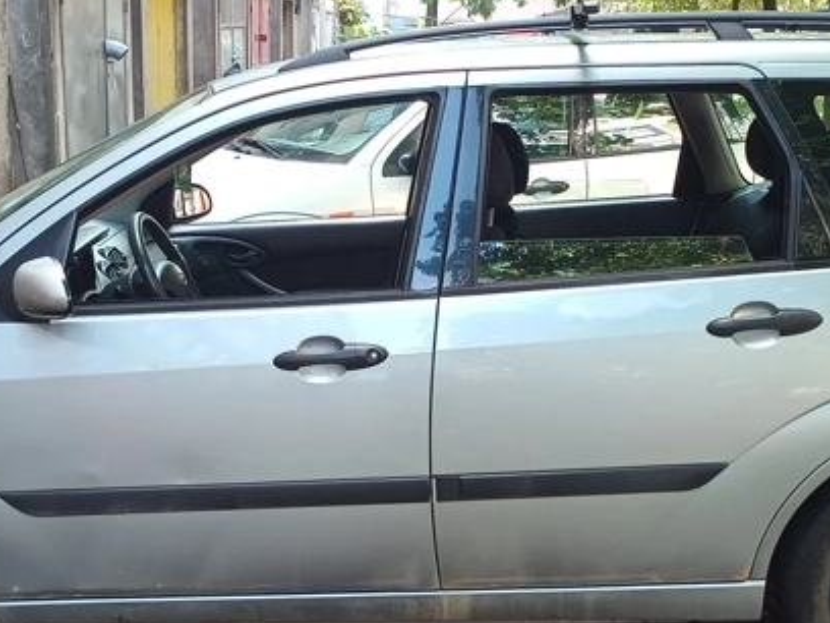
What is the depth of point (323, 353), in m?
2.932
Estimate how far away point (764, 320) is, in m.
2.898
